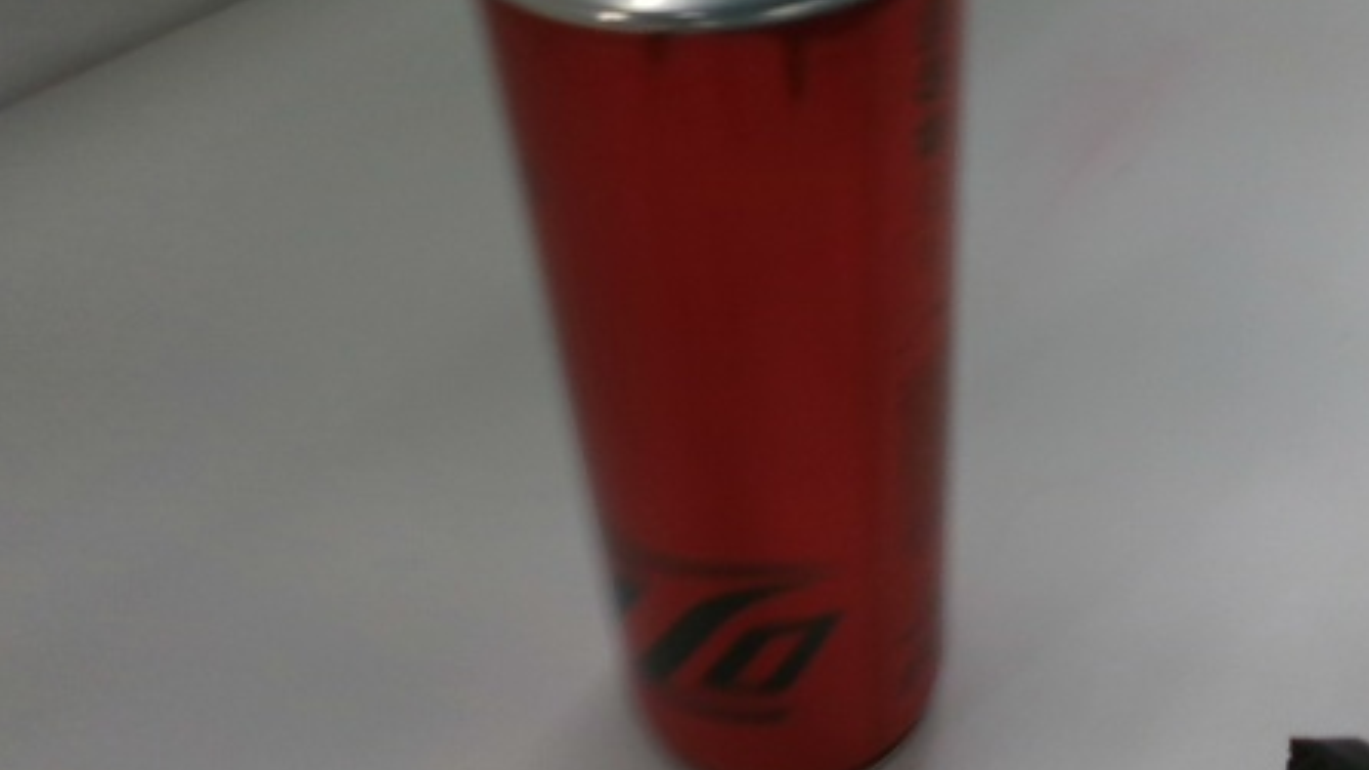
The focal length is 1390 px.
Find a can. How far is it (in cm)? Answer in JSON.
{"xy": [750, 314], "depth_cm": 14.9}
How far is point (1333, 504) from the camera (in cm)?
23.7
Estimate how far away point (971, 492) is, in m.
0.247
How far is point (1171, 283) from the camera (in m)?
0.278
